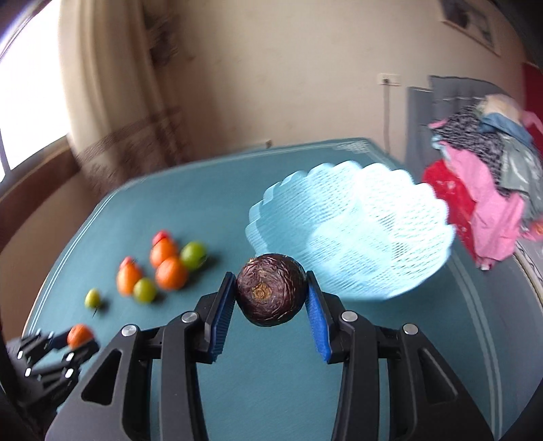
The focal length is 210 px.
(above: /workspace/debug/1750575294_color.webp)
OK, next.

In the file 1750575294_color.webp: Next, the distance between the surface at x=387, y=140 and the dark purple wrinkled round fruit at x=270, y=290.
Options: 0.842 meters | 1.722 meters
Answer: 1.722 meters
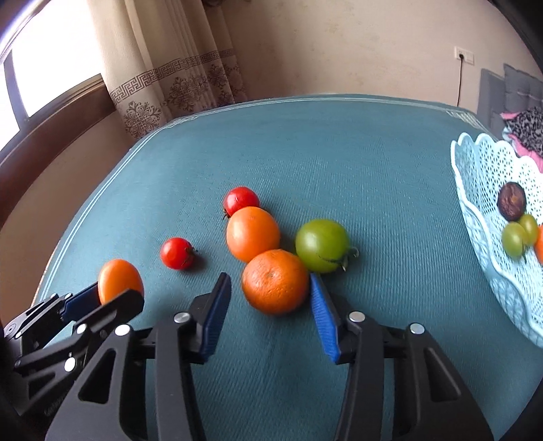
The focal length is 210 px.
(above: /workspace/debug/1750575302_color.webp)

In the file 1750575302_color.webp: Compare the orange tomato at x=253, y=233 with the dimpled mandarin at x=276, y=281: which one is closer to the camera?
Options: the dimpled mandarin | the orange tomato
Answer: the dimpled mandarin
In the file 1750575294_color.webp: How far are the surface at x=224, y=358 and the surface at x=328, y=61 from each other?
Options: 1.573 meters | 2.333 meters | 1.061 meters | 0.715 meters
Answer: 1.573 meters
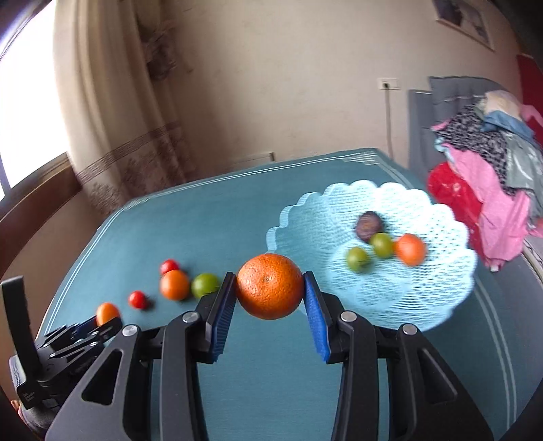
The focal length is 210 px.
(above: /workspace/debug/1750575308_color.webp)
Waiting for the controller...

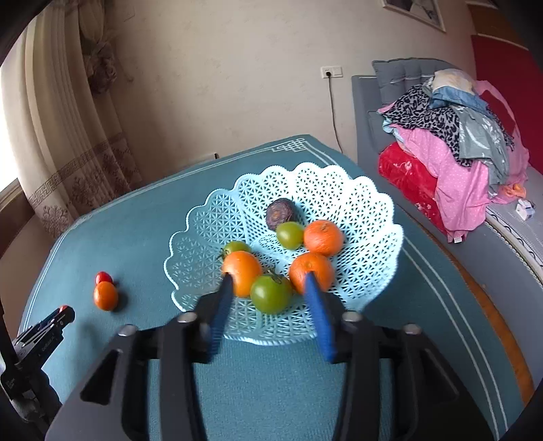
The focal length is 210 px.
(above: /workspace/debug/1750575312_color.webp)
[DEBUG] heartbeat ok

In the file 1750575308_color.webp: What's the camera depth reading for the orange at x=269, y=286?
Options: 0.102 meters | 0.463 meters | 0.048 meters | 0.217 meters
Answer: 0.102 meters
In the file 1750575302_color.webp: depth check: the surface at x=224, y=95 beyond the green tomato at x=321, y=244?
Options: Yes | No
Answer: Yes
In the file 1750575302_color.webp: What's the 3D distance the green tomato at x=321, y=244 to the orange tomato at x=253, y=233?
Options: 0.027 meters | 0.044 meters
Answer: 0.044 meters
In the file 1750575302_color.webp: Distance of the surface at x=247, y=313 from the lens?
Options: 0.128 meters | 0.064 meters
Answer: 0.128 meters
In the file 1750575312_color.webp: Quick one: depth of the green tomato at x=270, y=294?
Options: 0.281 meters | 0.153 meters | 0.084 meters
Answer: 0.153 meters
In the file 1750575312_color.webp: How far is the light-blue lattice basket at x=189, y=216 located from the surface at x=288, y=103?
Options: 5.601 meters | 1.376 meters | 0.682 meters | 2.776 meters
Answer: 1.376 meters
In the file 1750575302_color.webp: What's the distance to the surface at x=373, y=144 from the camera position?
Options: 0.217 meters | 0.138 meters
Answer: 0.217 meters
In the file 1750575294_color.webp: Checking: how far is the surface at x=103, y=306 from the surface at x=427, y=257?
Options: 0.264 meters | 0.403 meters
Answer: 0.403 meters
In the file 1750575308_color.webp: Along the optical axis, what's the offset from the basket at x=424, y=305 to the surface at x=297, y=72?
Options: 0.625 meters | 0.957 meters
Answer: 0.957 meters
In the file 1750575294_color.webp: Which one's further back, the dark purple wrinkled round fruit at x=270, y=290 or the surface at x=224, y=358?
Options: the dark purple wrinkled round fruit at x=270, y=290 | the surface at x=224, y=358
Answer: the surface at x=224, y=358
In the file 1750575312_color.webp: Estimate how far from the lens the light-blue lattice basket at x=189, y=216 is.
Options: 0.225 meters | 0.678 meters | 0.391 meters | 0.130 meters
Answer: 0.225 meters
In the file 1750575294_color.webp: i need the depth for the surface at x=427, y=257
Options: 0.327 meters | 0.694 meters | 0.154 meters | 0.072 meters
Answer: 0.154 meters
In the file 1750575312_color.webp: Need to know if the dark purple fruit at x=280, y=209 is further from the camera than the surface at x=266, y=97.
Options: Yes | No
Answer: No
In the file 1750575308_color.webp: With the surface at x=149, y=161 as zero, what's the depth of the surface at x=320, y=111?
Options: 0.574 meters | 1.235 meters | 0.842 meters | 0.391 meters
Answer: 0.391 meters
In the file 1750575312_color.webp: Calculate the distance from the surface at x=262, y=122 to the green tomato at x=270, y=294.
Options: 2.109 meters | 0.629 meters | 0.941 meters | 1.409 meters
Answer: 1.409 meters
